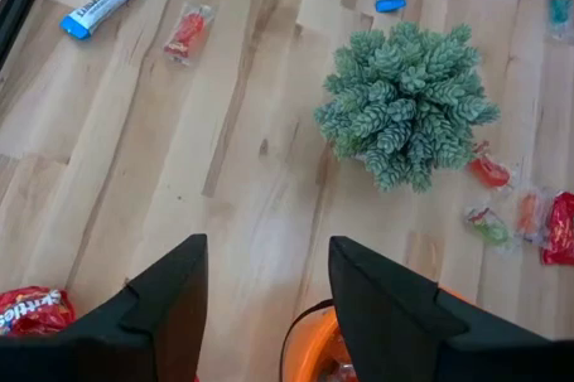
My fingers reach the red candy packet at <32, 310> once I move 7 inches left, 6 inches down and 7 inches forward.
